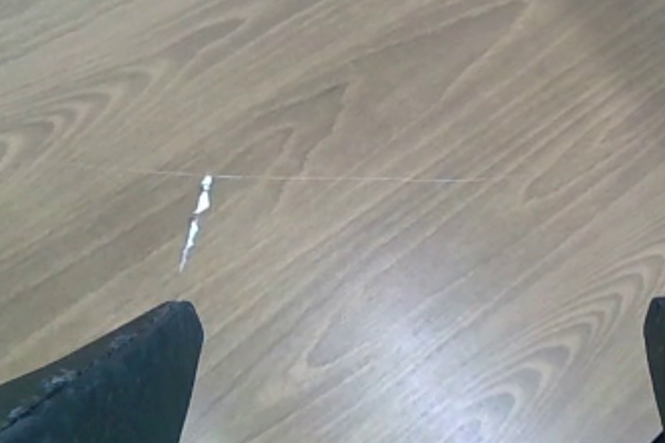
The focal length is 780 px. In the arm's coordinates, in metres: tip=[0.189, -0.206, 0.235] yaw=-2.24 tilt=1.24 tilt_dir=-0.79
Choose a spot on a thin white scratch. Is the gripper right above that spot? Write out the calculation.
Thin white scratch: at (194, 220)
Where the gripper would land: (259, 425)
Error right in the image ≈ -0.037 m
Error up in the image ≈ 0.095 m
Image right, in the arm's axes = (cos(yaw), sin(yaw)) = (cos(-2.24), sin(-2.24)) = (-0.620, -0.784)
Image up, in the arm's axes = (-sin(yaw), cos(yaw)) = (0.784, -0.620)
Move = error right · image right + error up · image up = -0.037 · (-0.620, -0.784) + 0.095 · (0.784, -0.620) = (0.097, -0.030) m
Goal = tip + move = (0.189, -0.206) + (0.097, -0.030) = (0.286, -0.236) m
Distance to move = √(0.097² + (-0.030)²) = 0.102 m
Lined up (within 0.02 m)? 0.102 ≥ 0.02, so no
